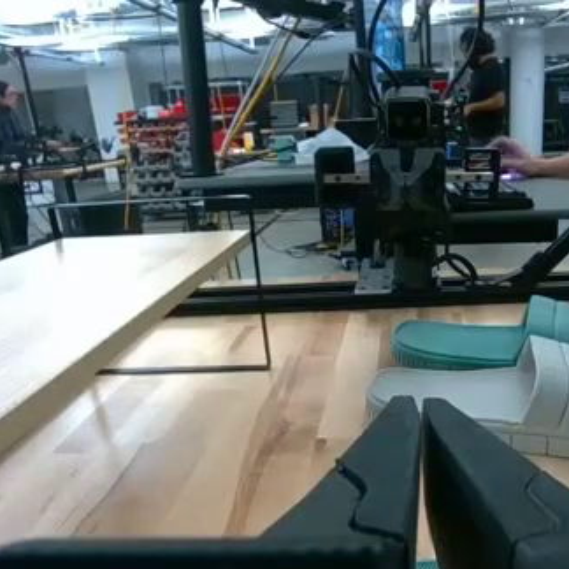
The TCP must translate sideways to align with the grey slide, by 13.6cm right.
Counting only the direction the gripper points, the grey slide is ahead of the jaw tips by 28.4cm.
